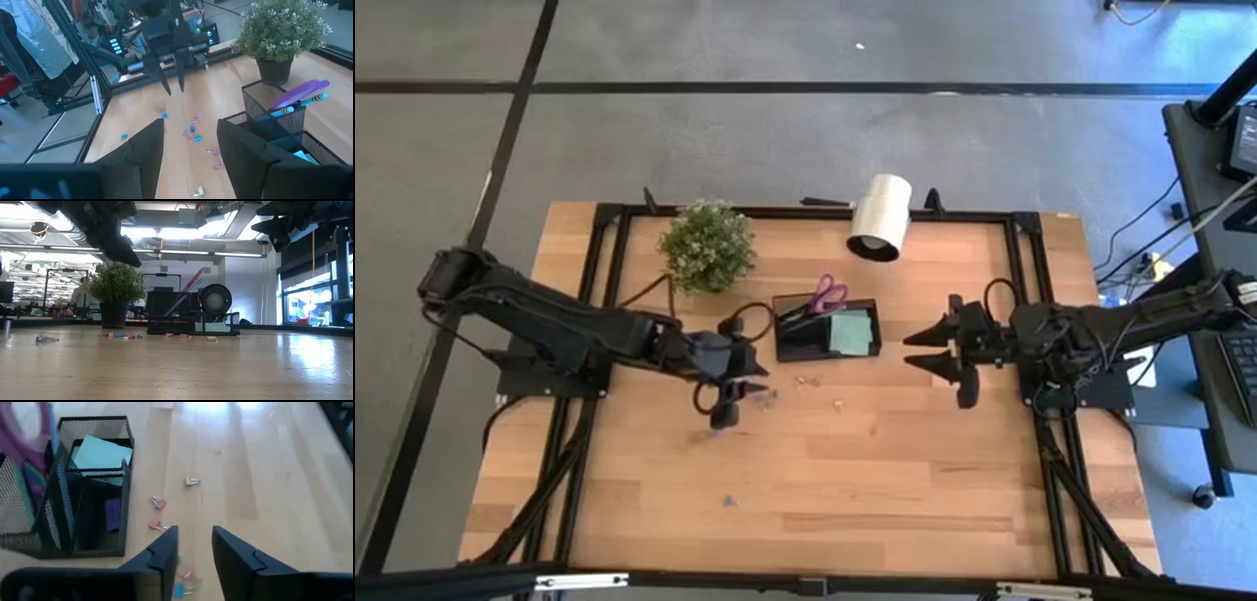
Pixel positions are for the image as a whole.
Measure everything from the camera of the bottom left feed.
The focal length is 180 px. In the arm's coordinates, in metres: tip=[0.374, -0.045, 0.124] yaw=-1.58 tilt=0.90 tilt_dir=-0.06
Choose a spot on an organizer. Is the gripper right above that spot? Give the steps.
Organizer: at (83, 496)
Where the gripper would land: (180, 574)
Error right in the picture ≈ -0.132 m
Error up in the picture ≈ 0.091 m
Picture right, in the arm's axes = (cos(yaw), sin(yaw)) = (cos(-1.58), sin(-1.58)) = (-0.009, -1.000)
Picture up, in the arm's axes = (-sin(yaw), cos(yaw)) = (1.000, -0.009)
Move = error right * picture right + error up * picture up = -0.132 * (-0.009, -1.000) + 0.091 * (1.000, -0.009) = (0.092, 0.131) m
Target = tip + move = (0.374, -0.045) + (0.092, 0.131) = (0.466, 0.086) m
Length of the move = sqrt(0.092^2 + 0.131^2) = 0.160 m
Lined up (within 0.02 m)? 0.160 >= 0.02, so no
